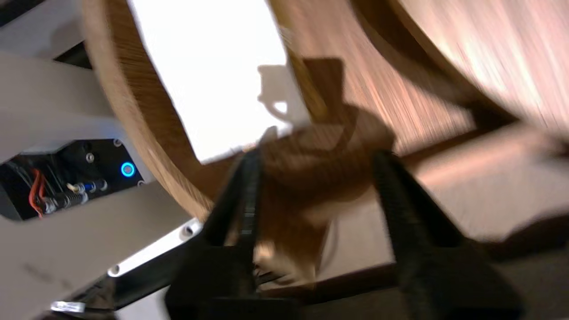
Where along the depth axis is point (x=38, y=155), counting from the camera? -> 315 mm or so.
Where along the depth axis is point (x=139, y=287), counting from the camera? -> 324 mm or so.
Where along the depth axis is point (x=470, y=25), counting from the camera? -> 142 mm or so.
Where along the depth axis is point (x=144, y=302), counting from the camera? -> 320 mm or so.
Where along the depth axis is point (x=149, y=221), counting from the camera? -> 222 mm or so.
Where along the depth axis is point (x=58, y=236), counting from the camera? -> 156 mm or so.
